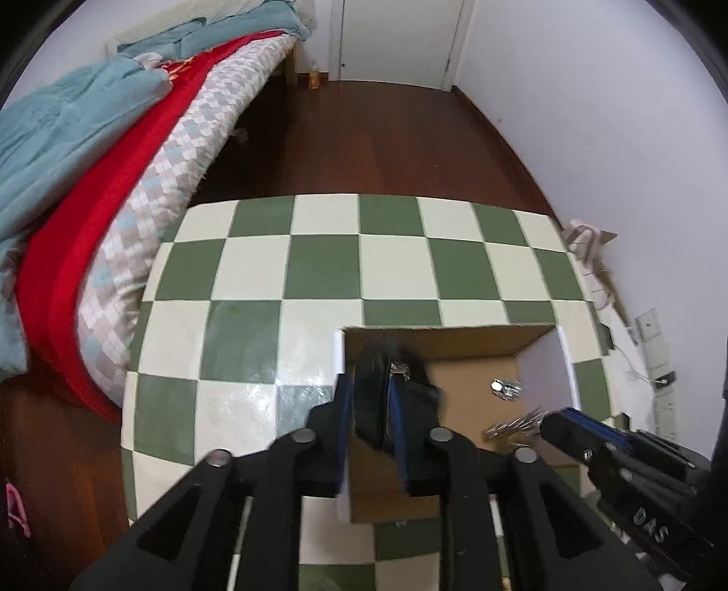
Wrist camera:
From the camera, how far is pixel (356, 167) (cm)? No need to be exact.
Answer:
around 101 cm
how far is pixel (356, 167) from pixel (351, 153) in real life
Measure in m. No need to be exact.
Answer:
around 0.11 m
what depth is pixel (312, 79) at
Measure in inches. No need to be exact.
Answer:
around 54 in
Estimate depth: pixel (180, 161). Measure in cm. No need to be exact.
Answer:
around 34 cm
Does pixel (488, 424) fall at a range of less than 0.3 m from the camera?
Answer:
yes
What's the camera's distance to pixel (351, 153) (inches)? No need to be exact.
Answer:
around 41 in
